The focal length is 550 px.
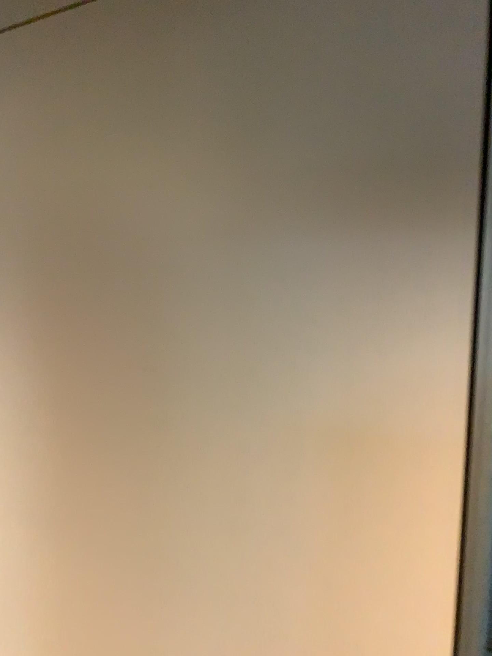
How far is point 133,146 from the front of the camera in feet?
3.03

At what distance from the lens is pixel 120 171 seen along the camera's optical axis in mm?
942

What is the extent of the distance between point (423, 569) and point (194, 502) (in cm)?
36

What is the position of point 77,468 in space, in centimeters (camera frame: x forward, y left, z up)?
(104, 32, -28)

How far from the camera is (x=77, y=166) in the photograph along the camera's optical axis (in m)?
1.00

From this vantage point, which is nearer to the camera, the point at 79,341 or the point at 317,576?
the point at 317,576

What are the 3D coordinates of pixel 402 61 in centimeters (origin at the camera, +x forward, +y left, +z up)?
(69, -20, 33)

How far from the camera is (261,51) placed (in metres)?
0.79

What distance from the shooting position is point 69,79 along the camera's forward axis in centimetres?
100

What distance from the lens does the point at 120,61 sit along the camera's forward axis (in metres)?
0.93

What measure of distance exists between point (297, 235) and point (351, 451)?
0.31 meters

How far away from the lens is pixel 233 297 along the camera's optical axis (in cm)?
83

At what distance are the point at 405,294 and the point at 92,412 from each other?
61 cm

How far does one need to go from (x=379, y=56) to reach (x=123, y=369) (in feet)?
2.07

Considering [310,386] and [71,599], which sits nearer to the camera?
[310,386]

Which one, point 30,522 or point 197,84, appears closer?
point 197,84

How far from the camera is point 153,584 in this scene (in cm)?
95

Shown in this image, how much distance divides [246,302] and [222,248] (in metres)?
0.09

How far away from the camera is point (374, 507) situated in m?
0.73

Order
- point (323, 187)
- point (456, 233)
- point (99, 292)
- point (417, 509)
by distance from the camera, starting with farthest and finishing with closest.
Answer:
point (99, 292) > point (323, 187) > point (417, 509) > point (456, 233)

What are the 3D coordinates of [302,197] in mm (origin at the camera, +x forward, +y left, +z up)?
(767, -81, 174)

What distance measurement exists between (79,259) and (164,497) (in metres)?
0.45

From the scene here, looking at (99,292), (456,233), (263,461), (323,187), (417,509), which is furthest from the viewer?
(99,292)
